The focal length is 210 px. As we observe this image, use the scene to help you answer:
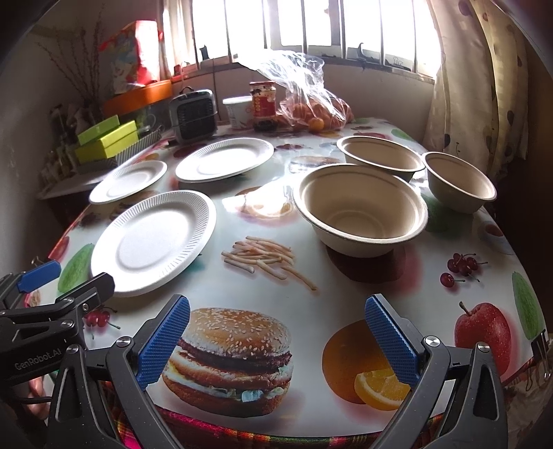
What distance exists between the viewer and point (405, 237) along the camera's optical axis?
0.455 ft

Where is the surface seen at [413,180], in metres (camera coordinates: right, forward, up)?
(0.227, 0.291, 0.090)

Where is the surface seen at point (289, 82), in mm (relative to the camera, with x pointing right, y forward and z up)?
(36, 463, 408)

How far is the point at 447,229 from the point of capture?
0.667 feet

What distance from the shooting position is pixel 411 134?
64.0 centimetres

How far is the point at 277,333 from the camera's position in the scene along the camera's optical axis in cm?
14.1

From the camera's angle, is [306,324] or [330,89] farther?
[330,89]

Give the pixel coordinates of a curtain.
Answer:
(484,86)

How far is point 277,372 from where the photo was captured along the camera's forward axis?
11.9 centimetres

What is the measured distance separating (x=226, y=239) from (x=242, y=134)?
0.38 meters

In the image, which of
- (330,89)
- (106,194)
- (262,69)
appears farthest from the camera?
(330,89)

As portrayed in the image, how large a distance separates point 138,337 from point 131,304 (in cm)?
12.5

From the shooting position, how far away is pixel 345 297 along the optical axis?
15.9 cm

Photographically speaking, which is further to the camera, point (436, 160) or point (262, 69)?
point (262, 69)

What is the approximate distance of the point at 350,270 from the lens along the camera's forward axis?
0.18 m

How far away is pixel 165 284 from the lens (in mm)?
176

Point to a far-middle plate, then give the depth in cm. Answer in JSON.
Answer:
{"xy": [225, 159], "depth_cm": 35.9}

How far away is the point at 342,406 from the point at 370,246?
11.4 cm

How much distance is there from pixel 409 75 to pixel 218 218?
0.84 m
